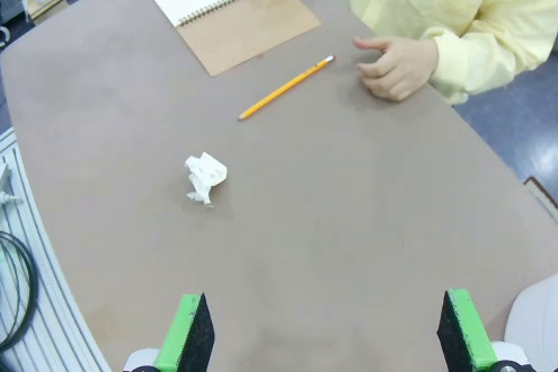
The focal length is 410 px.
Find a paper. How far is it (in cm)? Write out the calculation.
Position in the image: (209, 171)
Edges: (189, 196), (213, 158)
Size in the image = √((213 − 189)² + (196 − 158)²) = 45 px
Physical size ≈ 5.8 cm
Depth = focal length × physical size / size in the image = 410 × 5.8 / 45 = 52.8 cm
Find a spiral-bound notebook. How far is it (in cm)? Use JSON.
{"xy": [228, 7], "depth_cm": 64.8}
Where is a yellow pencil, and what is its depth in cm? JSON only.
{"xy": [321, 64], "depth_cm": 60.4}
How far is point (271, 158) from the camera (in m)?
0.538
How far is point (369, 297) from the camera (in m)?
0.474
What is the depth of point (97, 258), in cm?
45.8
